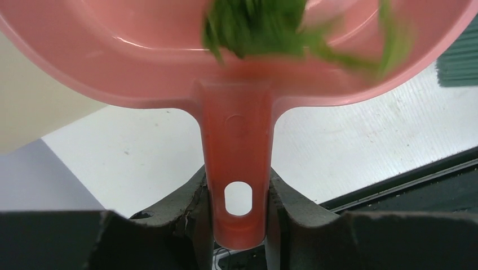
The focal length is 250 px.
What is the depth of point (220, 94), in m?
0.083
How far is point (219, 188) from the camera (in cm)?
10.3
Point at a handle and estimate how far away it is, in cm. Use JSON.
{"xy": [236, 120], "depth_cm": 8.8}
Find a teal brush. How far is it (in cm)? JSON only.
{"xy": [457, 63], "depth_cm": 30.0}
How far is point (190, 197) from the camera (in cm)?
8.9
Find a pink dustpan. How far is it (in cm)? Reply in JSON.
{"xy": [116, 47], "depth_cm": 9.9}
